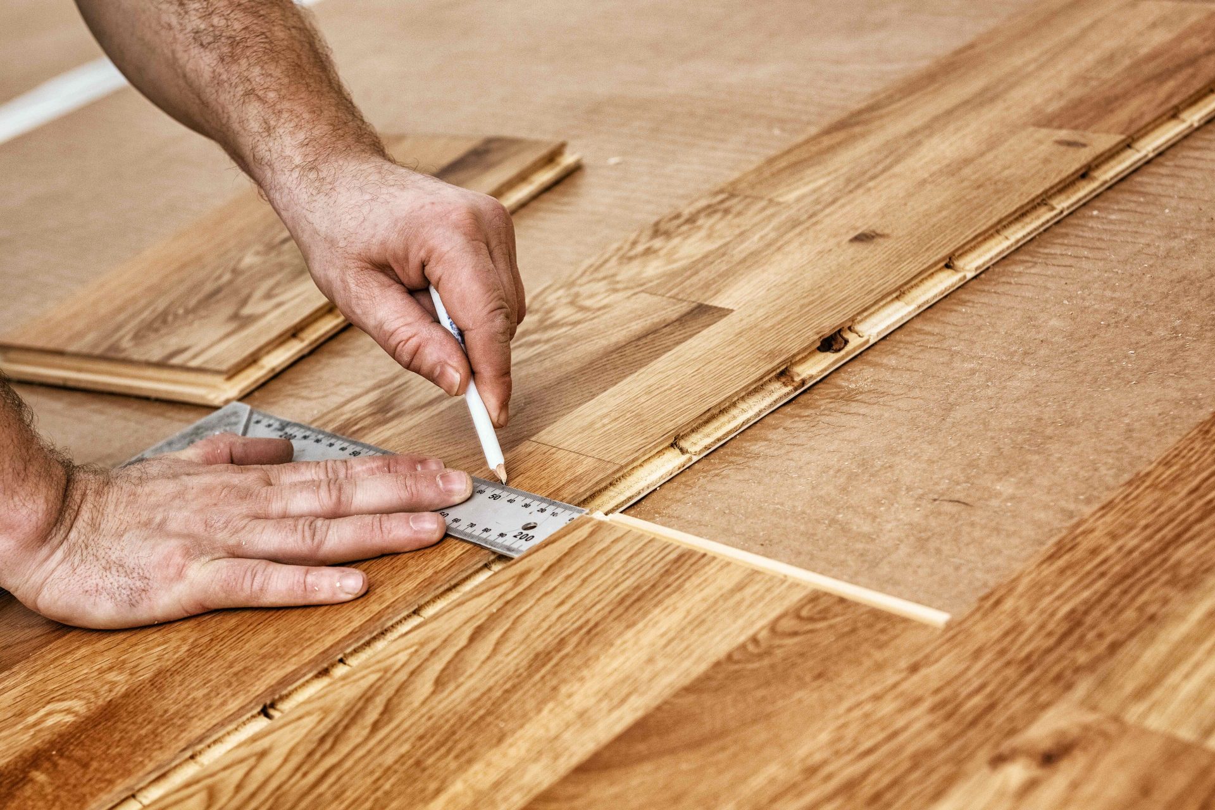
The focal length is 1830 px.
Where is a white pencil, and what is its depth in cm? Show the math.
Pixel: (474, 398)
Endpoints: (433, 285), (503, 481)
Apparent size = √((503 - 433)² + (481 - 285)²) = 208 px
Actual size ≈ 9.0 cm
Depth = focal length · actual size / apparent size = 1830 · 9.0 / 208 = 79.2 cm
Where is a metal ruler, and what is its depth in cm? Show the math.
Pixel: (467, 519)
Endpoints: (186, 428), (562, 526)
Apparent size = √((562 - 186)² + (526 - 428)²) = 389 px
Actual size ≈ 16.5 cm
Depth = focal length · actual size / apparent size = 1830 · 16.5 / 389 = 77.6 cm
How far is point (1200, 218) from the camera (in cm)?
86.4
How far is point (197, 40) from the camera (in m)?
0.947
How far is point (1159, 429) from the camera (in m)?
0.725
